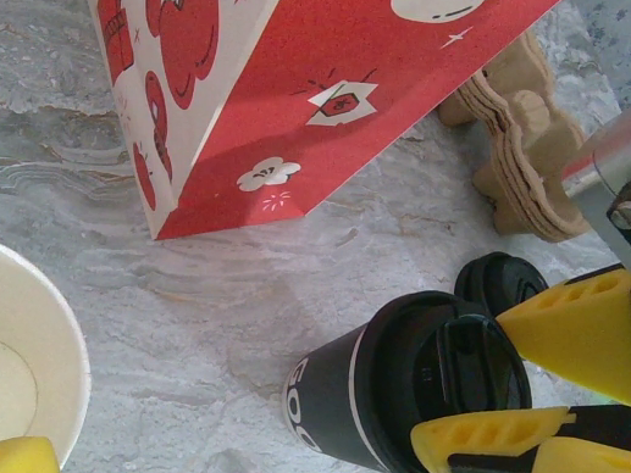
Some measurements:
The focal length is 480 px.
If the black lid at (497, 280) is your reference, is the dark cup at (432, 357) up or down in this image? Down.
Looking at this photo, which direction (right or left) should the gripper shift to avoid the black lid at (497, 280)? Left.
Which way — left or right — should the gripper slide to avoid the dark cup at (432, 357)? Left.
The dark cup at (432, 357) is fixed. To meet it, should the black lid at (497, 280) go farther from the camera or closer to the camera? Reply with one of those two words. Closer.
